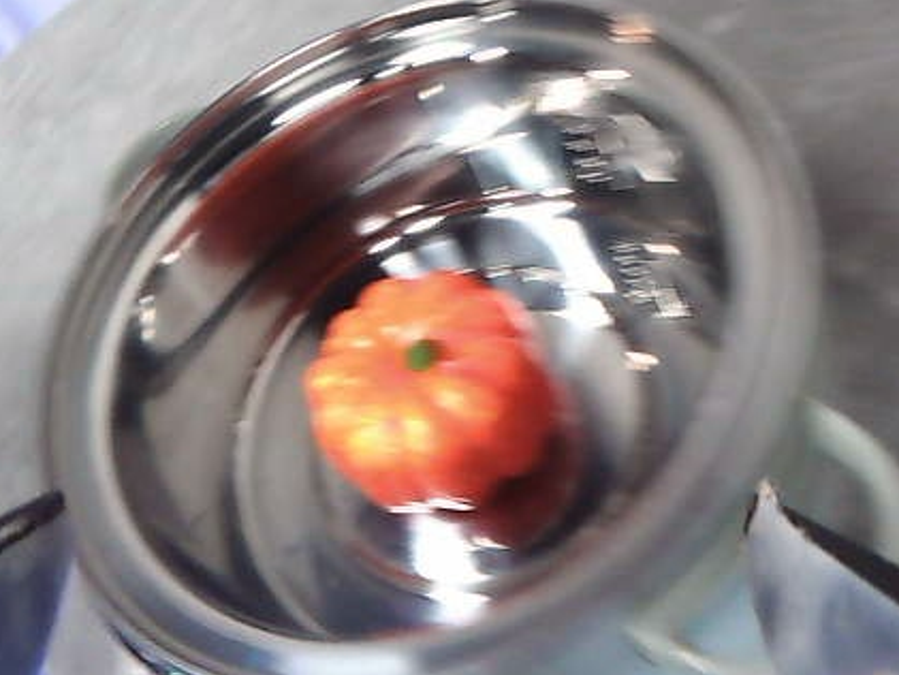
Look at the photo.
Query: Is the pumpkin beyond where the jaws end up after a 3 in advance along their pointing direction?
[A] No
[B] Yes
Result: B
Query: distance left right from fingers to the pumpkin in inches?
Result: right: 0.2 in
